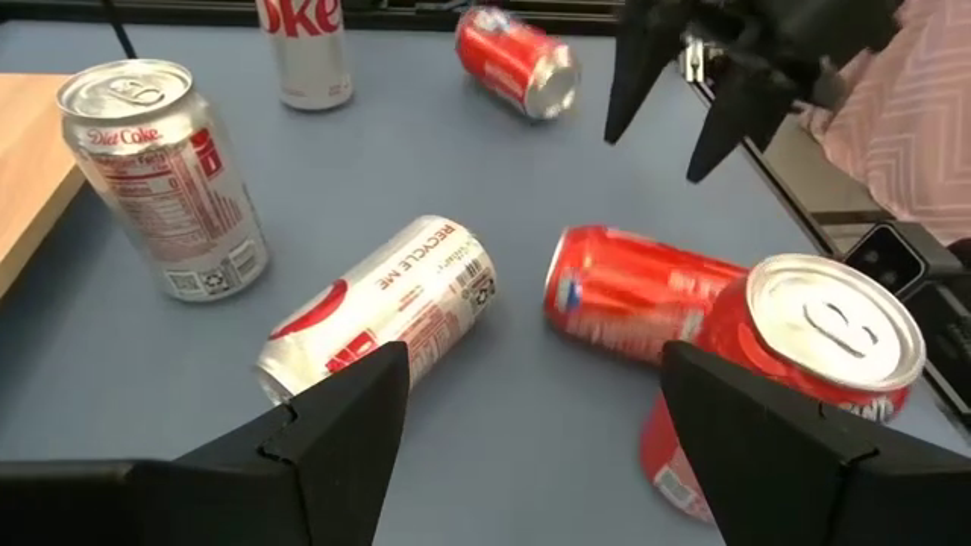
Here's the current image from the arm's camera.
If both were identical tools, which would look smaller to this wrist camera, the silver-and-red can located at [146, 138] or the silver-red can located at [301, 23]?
the silver-red can
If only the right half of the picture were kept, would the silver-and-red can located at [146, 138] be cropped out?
yes
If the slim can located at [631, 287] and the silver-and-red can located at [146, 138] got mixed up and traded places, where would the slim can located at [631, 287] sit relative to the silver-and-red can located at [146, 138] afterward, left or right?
left
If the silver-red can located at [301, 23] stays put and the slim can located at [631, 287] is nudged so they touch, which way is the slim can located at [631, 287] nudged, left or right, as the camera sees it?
left
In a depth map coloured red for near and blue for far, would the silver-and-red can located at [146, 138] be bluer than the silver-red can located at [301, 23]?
no
